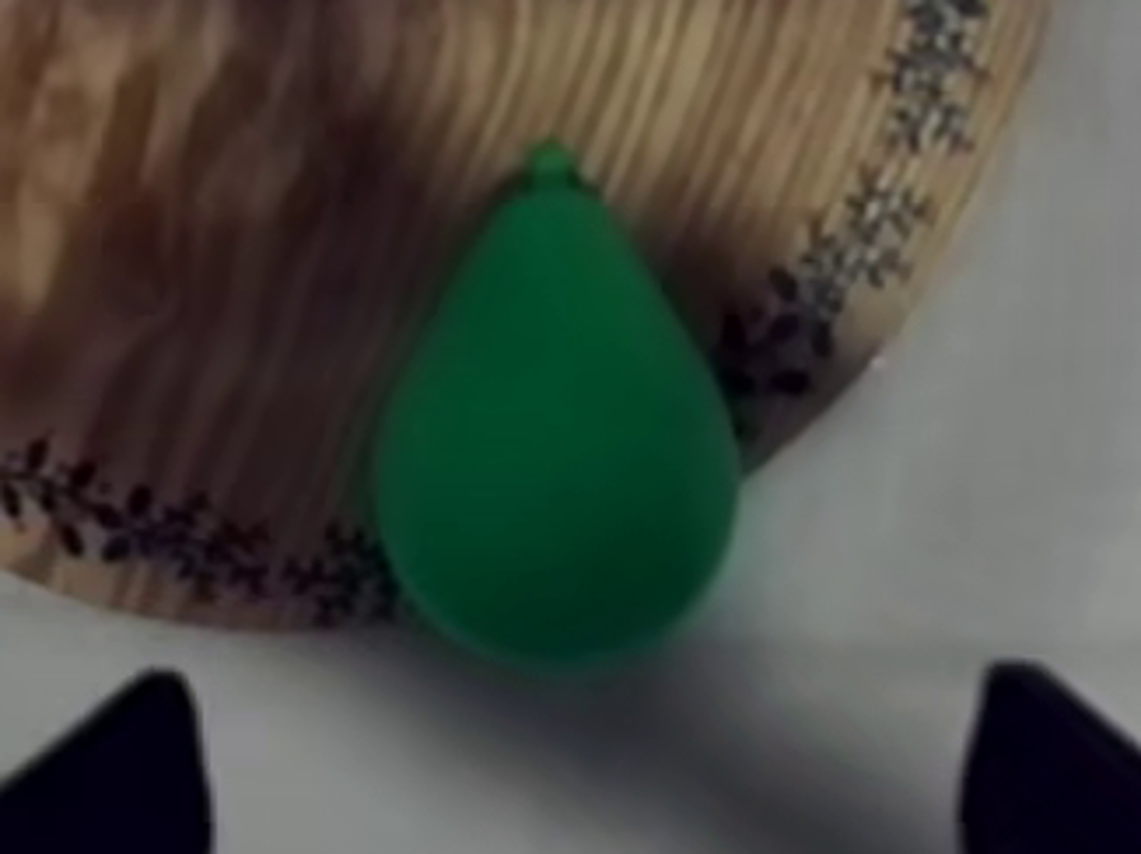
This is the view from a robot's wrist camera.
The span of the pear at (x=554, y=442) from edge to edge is six centimetres.
